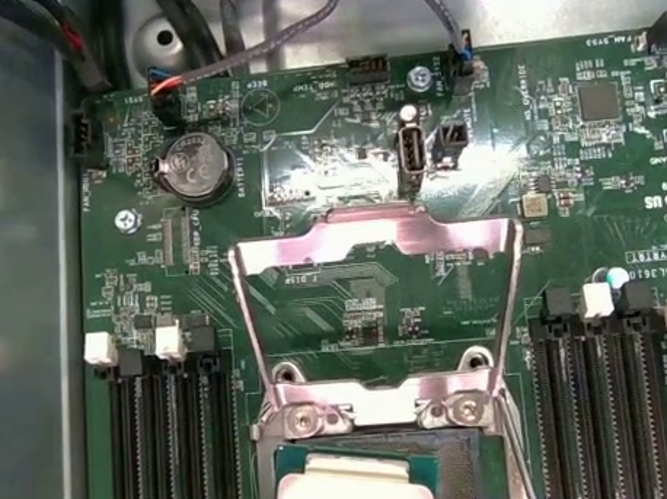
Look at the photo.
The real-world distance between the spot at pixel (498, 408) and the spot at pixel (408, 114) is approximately 88 mm.
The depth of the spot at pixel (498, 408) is 160 mm.
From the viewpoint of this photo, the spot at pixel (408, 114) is 171 mm away.
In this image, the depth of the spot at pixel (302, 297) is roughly 173 mm.
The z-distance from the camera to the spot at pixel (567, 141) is 177 mm.
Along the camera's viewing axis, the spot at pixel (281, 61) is 203 mm out.
